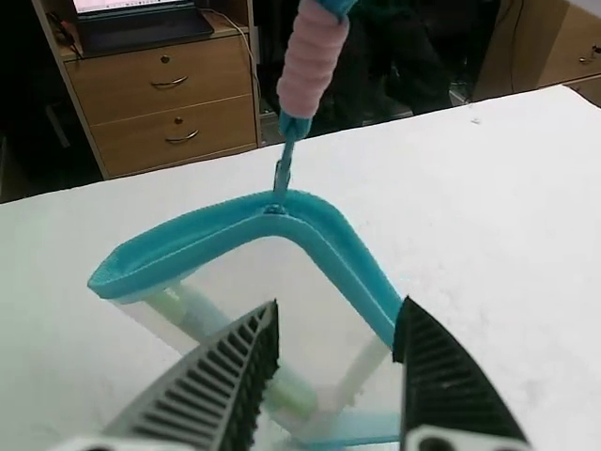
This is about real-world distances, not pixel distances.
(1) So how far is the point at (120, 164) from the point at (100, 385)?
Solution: 104.0 cm.
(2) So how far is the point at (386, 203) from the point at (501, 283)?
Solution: 13.8 cm.
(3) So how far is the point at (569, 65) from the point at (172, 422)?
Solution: 167.7 cm.
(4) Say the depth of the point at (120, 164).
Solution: 126.6 cm.
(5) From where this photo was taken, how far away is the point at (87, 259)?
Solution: 41.0 cm.
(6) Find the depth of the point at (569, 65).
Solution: 138.0 cm.
